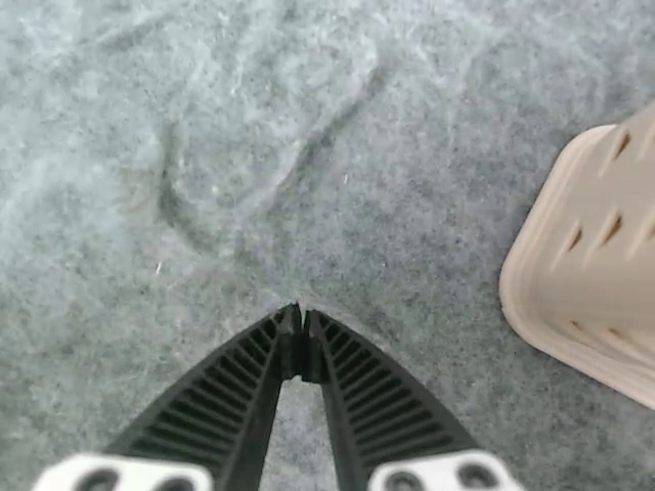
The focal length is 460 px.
point 35,177 observed depth - 15 cm
3D distance between point 35,177 and point 273,45 - 9 cm
estimated depth of point 192,228 - 14 cm
